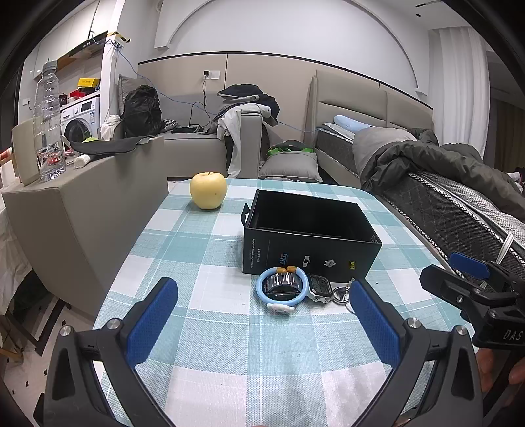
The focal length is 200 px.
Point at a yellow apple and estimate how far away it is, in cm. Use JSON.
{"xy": [208, 187], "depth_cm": 36.3}
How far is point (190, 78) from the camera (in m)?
1.547
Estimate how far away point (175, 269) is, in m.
0.255
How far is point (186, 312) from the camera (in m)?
0.202
